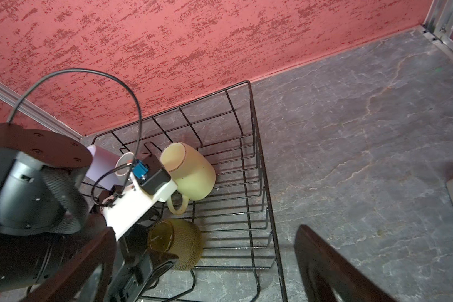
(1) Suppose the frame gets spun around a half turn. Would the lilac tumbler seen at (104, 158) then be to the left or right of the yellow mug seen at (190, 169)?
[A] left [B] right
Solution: B
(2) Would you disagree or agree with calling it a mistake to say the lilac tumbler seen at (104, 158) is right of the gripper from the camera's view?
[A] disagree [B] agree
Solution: B
